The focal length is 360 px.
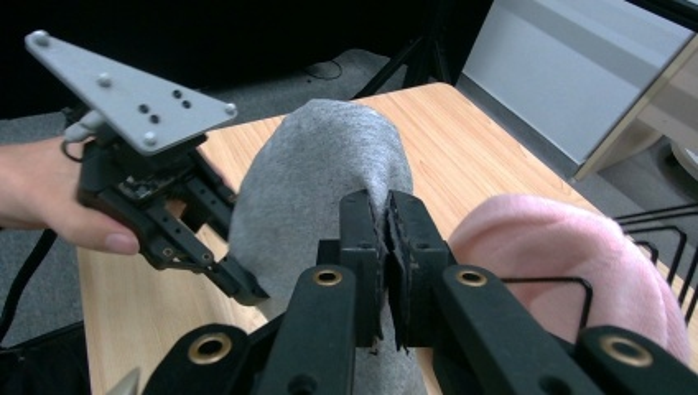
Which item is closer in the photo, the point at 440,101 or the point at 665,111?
the point at 440,101

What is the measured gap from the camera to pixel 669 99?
112.6cm

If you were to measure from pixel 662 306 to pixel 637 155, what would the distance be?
72.46 inches

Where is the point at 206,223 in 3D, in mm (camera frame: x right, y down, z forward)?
(-99, 17, 249)

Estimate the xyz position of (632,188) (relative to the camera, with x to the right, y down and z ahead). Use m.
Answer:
(1.158, -0.040, 1.437)

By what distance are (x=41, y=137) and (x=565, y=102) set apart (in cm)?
187.2

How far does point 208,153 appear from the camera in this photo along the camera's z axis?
45.8cm

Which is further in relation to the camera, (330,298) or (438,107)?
(438,107)

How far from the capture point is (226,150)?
46.8 cm

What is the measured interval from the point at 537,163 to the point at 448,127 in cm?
14.3

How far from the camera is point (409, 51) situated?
148.3cm

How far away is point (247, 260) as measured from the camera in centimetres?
21.6

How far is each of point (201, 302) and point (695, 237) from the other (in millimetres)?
1703

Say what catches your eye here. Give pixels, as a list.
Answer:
- fabric (313, 180)

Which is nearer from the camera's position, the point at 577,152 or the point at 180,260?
the point at 180,260

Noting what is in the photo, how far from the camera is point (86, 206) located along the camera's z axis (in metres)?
0.21

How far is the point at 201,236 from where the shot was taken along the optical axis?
0.38 m

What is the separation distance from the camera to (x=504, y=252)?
0.756ft
